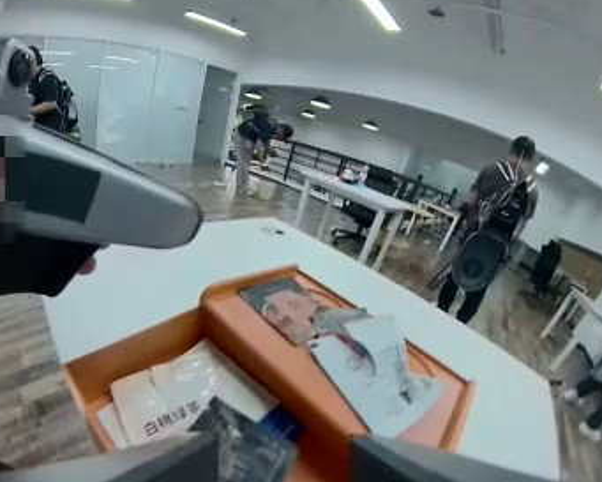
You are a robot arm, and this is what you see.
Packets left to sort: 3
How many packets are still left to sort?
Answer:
There are 3 packets left to sort.
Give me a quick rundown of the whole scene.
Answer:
An orange box sits open on a white table, with packets in its lower section and on its raised section. Behind it is a bright office-like room with other white tables, a wood-look floor and glass panels. A few people are standing around, some wearing backpacks.
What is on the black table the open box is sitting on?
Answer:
The table is white, not black, and the open box on it holds several packets.
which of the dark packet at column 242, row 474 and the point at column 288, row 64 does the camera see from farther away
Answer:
The point at column 288, row 64, I'd say.
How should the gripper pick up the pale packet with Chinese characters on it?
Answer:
Gently, by one edge
